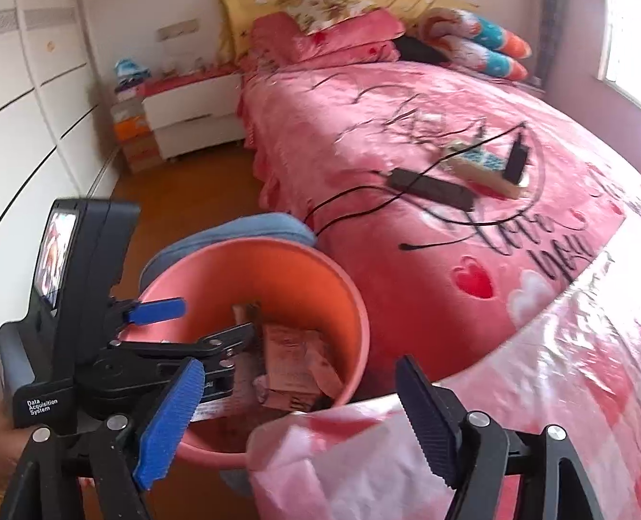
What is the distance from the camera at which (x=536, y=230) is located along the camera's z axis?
0.36 metres

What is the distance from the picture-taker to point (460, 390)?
0.13m

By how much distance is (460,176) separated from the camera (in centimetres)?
46.6

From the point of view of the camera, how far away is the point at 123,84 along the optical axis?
1.12m

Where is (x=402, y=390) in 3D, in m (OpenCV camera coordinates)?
(0.031, 0.048, 0.101)

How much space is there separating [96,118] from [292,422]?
6.255ft

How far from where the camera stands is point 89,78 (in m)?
1.08

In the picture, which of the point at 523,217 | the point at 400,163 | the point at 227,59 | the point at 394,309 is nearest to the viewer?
the point at 394,309

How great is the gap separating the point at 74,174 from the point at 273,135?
104.0 centimetres

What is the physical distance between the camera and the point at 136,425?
0.06 m

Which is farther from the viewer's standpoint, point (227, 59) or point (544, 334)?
point (227, 59)

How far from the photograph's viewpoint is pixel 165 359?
0.13 metres

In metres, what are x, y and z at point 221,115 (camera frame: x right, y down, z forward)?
(-0.505, -0.772, 1.366)

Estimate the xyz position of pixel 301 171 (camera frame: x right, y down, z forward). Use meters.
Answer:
(-0.035, -0.170, 0.550)

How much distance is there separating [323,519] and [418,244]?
0.958ft

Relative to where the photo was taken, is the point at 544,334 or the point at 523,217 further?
the point at 523,217

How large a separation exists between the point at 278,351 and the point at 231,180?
1181mm

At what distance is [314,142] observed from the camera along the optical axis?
564mm

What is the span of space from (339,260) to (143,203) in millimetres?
1260

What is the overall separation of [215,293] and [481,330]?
272mm

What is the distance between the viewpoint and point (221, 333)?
184 mm

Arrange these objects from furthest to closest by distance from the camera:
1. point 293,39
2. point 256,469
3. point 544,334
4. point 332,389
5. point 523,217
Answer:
1. point 293,39
2. point 523,217
3. point 332,389
4. point 544,334
5. point 256,469
